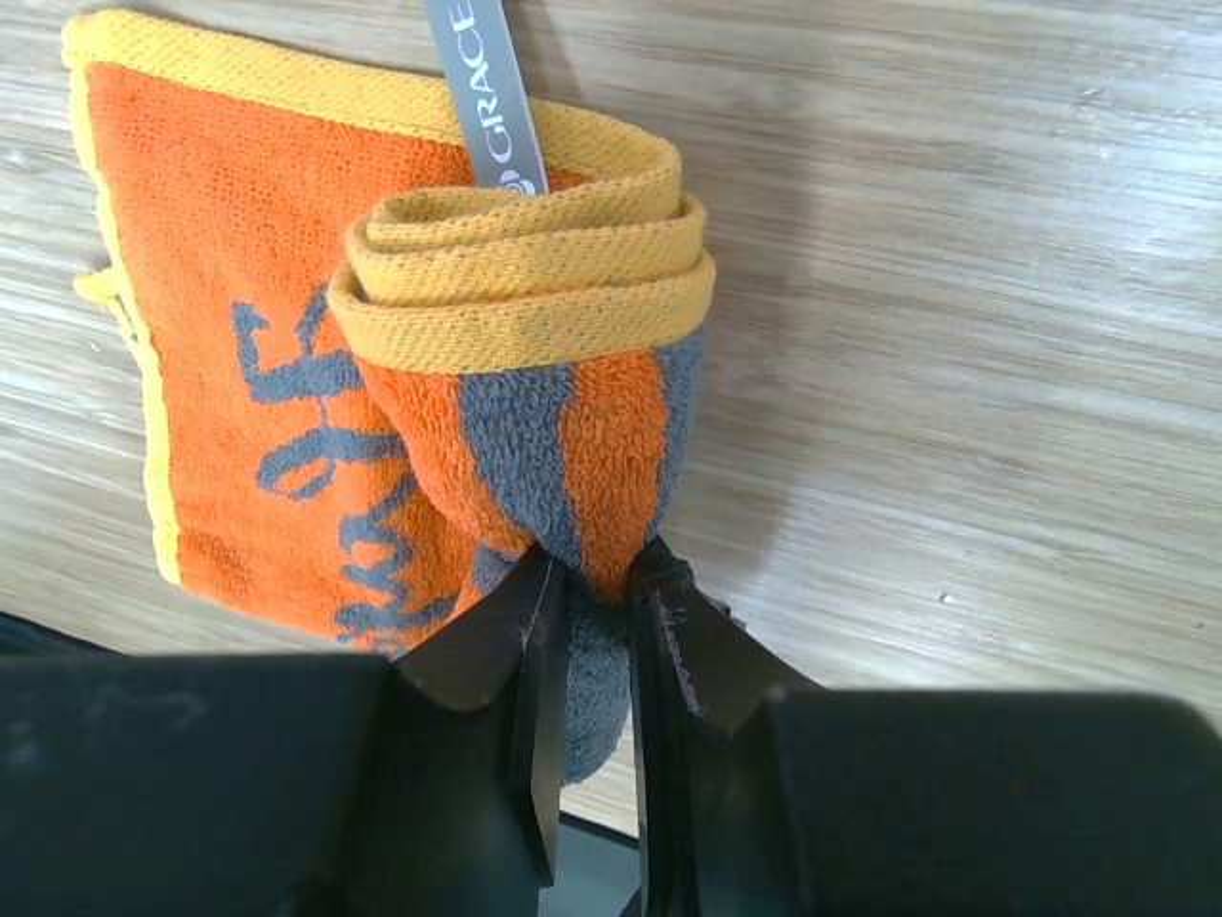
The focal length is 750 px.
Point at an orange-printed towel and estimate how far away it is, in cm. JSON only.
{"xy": [413, 373], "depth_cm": 11.4}
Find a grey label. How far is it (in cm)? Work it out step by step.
Location: (472, 39)
Opposite edges: (455, 104), (524, 86)
Size in the image = sqrt((524 - 455)^2 + (104 - 86)^2) = 71 px
True size ≈ 1.2 cm
Depth = focal length * true size / size in the image = 750 * 1.2 / 71 = 12.7 cm
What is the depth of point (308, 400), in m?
0.160
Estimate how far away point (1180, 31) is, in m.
0.095
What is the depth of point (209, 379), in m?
0.169
